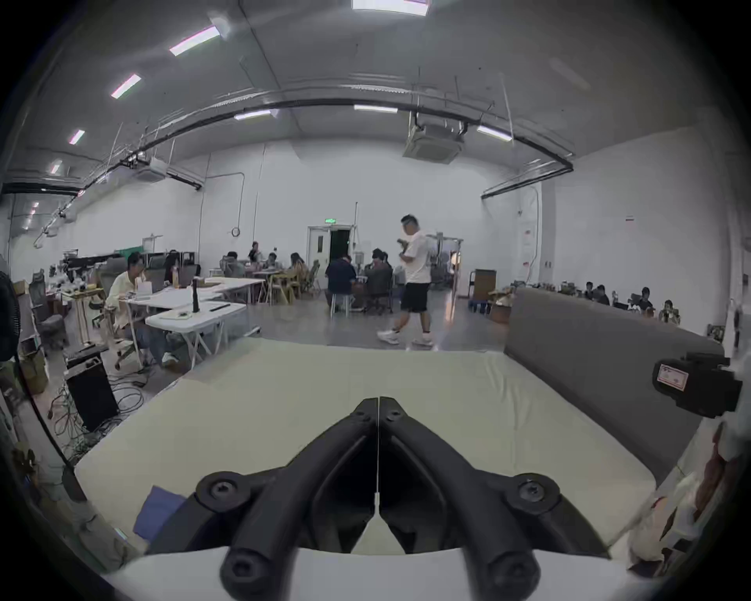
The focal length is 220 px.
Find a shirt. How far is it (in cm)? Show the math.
Pixel: (418, 268)
Edges: (416, 232), (417, 283)
Apparent size = sqrt((417 - 416)^2 + (283 - 232)^2) = 51 px
Actual size: about 64.5 cm
Depth = focal length * actual size / apparent size = 220 * 64.5 / 51 = 278.2 cm
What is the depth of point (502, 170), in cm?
657.7
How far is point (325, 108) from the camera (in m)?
4.518
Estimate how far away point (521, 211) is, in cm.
683.0
